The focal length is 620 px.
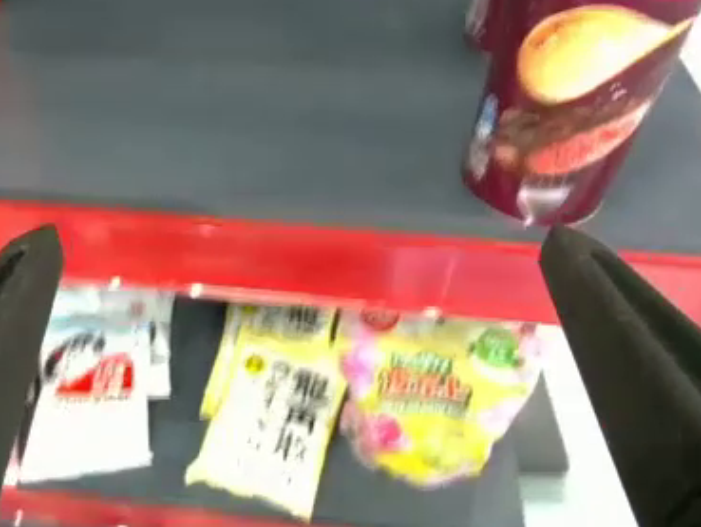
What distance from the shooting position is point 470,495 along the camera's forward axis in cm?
67.4

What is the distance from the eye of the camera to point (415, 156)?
13.28 inches

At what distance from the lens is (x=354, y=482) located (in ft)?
2.176

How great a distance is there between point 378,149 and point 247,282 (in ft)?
0.333

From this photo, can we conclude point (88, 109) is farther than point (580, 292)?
Yes

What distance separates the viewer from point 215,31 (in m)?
0.426

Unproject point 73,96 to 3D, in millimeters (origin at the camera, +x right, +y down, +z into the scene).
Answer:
(-169, -103, 361)

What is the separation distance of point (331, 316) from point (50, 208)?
1.617ft

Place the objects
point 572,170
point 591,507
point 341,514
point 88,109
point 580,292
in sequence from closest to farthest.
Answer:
point 580,292 → point 572,170 → point 88,109 → point 341,514 → point 591,507

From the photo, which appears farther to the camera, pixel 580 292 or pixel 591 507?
pixel 591 507

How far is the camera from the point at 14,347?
0.092m

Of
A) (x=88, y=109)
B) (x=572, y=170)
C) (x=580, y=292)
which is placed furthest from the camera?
(x=88, y=109)

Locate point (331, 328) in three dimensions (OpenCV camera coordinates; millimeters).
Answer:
(-25, 78, 757)

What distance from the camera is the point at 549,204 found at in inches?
11.58

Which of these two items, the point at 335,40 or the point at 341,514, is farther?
the point at 341,514

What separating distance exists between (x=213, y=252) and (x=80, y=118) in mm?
127

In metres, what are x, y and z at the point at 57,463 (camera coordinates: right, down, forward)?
(-0.310, 0.213, 0.625)

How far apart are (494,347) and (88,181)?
0.379 meters

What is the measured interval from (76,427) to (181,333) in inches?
6.63

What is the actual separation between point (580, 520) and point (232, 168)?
115.9 cm

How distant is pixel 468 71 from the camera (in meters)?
0.404

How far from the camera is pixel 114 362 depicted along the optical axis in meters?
0.670

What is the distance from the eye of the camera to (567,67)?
9.81 inches
